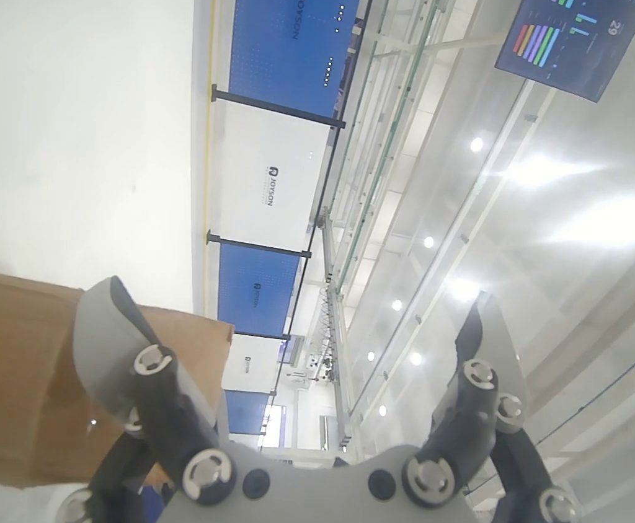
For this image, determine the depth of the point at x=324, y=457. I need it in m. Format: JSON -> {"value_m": 6.20}
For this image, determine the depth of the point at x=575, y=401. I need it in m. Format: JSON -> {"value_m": 3.89}
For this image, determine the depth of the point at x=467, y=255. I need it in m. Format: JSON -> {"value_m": 5.30}
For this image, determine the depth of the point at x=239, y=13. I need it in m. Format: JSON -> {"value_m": 2.41}
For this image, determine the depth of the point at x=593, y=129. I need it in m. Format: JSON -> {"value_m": 3.65}
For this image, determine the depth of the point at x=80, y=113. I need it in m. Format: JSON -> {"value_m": 0.21}
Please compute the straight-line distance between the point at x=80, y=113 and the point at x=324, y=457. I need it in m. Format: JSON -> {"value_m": 7.43}
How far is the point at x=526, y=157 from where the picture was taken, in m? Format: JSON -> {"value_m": 4.36}
